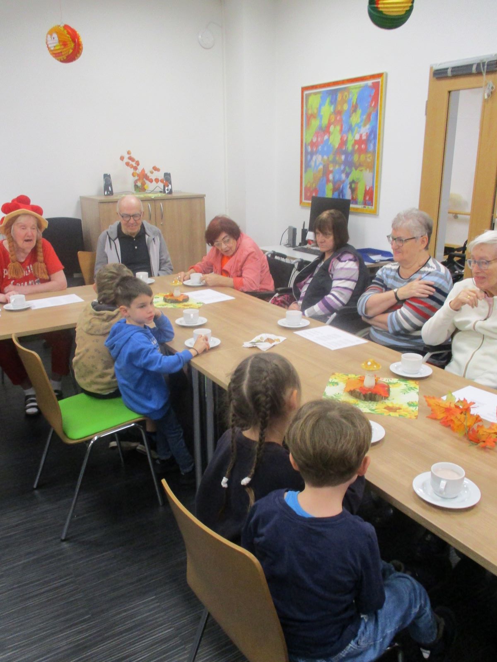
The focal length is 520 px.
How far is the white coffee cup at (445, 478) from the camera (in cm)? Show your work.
Endpoints: (447, 462), (447, 498)
True size ≈ 8.4 cm
Size in the image = 498 − 462 = 36 px
Distance = focal length × true size / size in the image = 520 × 8.4 / 36 = 121.3 cm
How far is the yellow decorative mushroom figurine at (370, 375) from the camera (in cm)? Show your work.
Endpoints: (370, 359), (372, 388)
True size ≈ 10.5 cm
Size in the image = √((372 − 370)² + (388 − 359)²) = 29 px
Distance = focal length × true size / size in the image = 520 × 10.5 / 29 = 188.3 cm
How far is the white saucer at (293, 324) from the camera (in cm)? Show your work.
Endpoints: (277, 323), (309, 324)
True size ≈ 15.5 cm
Size in the image = √((309 − 277)² + (324 − 323)²) = 32 px
Distance = focal length × true size / size in the image = 520 × 15.5 / 32 = 251.9 cm
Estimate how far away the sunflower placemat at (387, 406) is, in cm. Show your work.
Endpoints: (324, 389), (418, 400)
True size ≈ 31.0 cm
Size in the image = √((418 − 324)² + (400 − 389)²) = 95 px
Distance = focal length × true size / size in the image = 520 × 31.0 / 95 = 169.7 cm
